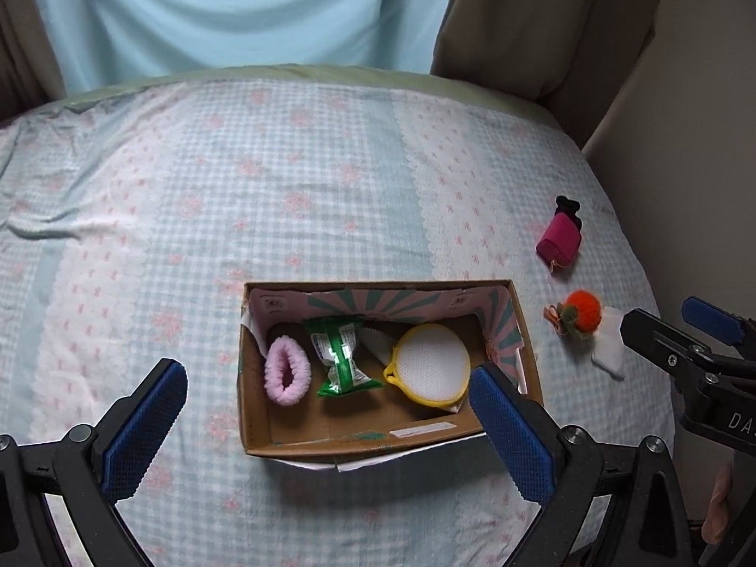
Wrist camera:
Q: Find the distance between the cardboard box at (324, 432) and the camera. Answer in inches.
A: 14.2 in
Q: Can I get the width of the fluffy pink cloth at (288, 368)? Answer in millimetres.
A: 49 mm
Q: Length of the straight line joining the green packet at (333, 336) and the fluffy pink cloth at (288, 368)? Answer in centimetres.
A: 6.3 cm
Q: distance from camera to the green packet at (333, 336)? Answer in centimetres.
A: 38.1 cm
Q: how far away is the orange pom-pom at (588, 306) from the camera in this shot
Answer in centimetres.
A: 40.2 cm
